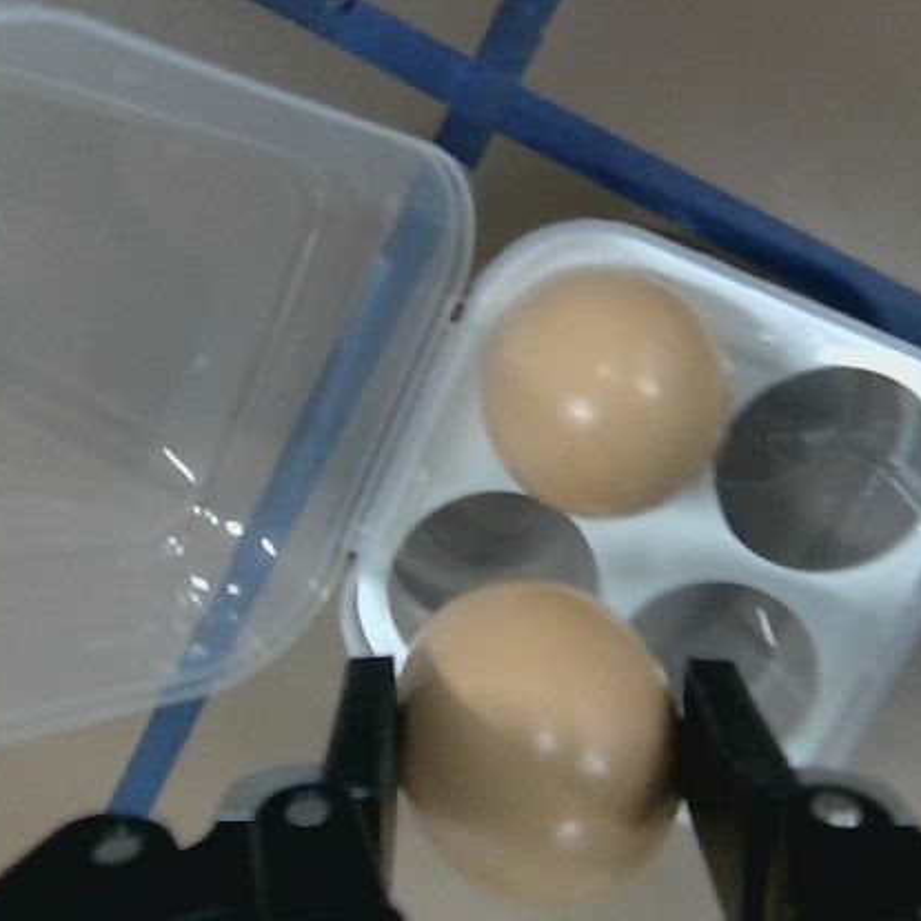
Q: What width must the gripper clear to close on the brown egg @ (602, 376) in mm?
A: 40mm
